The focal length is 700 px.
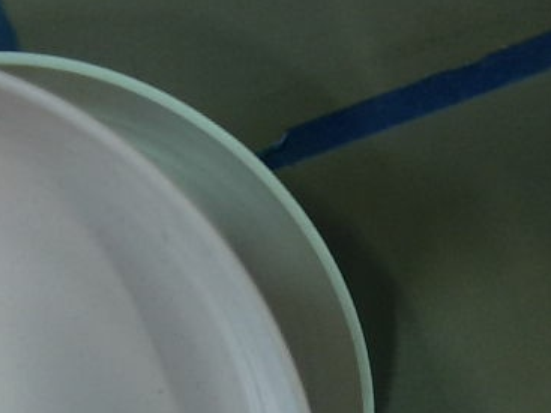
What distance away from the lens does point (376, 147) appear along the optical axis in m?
0.203

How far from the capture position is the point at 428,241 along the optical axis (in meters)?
0.204

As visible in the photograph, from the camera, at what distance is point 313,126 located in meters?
0.203

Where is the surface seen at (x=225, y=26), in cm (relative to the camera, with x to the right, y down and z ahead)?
(-1.4, -5.1, 20.3)

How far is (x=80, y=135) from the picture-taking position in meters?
0.153

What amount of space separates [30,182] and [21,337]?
0.043 meters

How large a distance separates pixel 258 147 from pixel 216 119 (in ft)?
0.049

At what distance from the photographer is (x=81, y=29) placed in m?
0.207

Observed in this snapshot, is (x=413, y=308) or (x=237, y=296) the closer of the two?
(x=237, y=296)

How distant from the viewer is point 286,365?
14.8cm

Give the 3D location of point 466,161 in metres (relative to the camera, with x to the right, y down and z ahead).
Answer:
(0.054, -0.013, 0.201)

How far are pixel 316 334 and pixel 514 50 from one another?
3.75 inches

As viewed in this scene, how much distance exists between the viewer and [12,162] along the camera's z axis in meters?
0.164

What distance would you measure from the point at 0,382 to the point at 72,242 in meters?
0.048

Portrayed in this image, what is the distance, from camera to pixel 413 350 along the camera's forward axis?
0.208m

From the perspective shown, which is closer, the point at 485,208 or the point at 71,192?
the point at 71,192

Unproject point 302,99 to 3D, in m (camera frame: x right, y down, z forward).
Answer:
(0.008, -0.030, 0.203)

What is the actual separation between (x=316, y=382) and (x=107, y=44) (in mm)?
114

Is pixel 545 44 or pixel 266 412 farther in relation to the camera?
pixel 545 44

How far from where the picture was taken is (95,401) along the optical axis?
177 mm

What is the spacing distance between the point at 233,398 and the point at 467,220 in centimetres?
8.8
